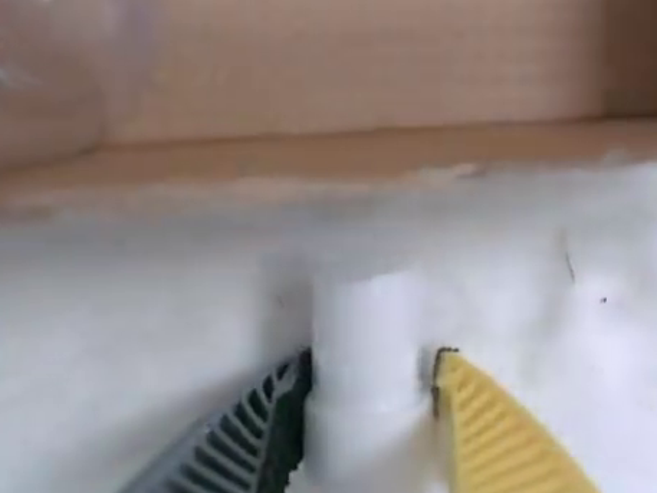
[request] depth of the spot at pixel 302,352
(Unit: centimeters)
[reply] Close to 13.3cm.
[request] how far away is the spot at pixel 341,91 from the spot at pixel 493,232
(Unit: centimeters)
[reply] Somewhere around 4.4cm.
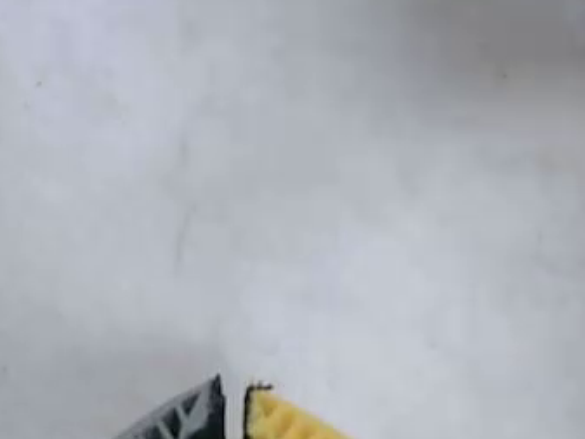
[request] depth of the spot at pixel 273,212
(Unit: centimeters)
[reply] Close to 14.8cm.
[request] how far away is the spot at pixel 174,207 from the spot at pixel 273,212
(Unit: centimeters)
[reply] Somewhere around 1.9cm.
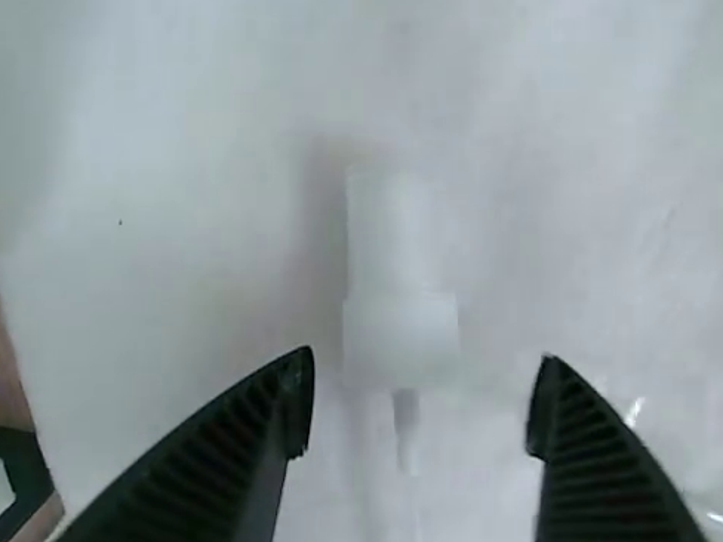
[request] depth of the spot at pixel 148,3
(Unit: centimeters)
[reply] Close to 14.4cm.
[request] how far away is the spot at pixel 621,92 from the spot at pixel 6,367
(Unit: centimeters)
[reply] Somewhere around 14.3cm.
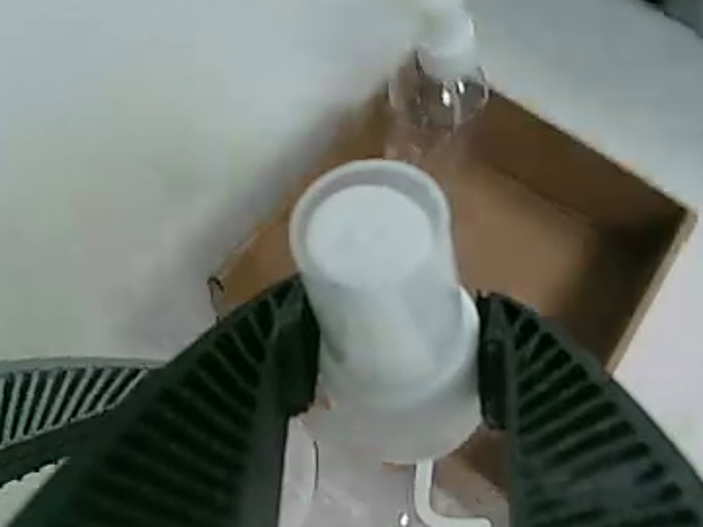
[request] depth of the spot at pixel 571,522
(Unit: centimeters)
[reply] Close to 8.9cm.
[request] how far away is the spot at pixel 623,309 from the spot at pixel 342,104
(Unit: centimeters)
[reply] Somewhere around 19.1cm.
